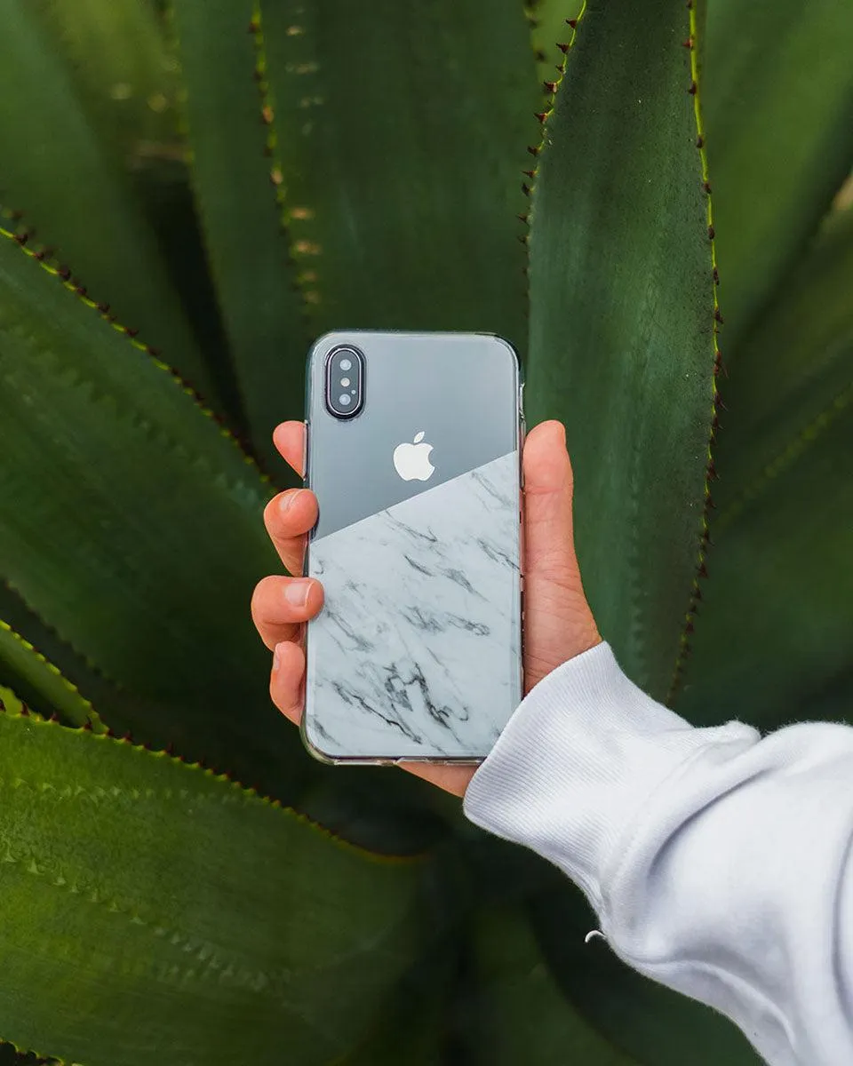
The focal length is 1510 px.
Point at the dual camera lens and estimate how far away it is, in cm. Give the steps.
Pixel: (345, 382)
Opposite edges: (343, 417), (347, 346)
Size in the image = √((347 - 343)² + (417 - 346)²) = 71 px
True size ≈ 2.6 cm
Distance = focal length · true size / size in the image = 1510 · 2.6 / 71 = 55.3 cm
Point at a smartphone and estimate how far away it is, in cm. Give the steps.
Pixel: (414, 544)
Opposite edges: (407, 759), (417, 334)
Size in the image = √((417 - 407)² + (759 - 334)²) = 425 px
True size ≈ 14.9 cm
Distance = focal length · true size / size in the image = 1510 · 14.9 / 425 = 52.9 cm
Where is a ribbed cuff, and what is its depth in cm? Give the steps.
Pixel: (583, 766)
Opposite edges: (500, 836), (657, 704)
Size in the image = √((657 - 500)² + (836 - 704)²) = 205 px
True size ≈ 6.4 cm
Distance = focal length · true size / size in the image = 1510 · 6.4 / 205 = 47.1 cm
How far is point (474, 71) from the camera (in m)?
0.561
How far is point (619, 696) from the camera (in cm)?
48.8
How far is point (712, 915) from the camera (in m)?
0.430
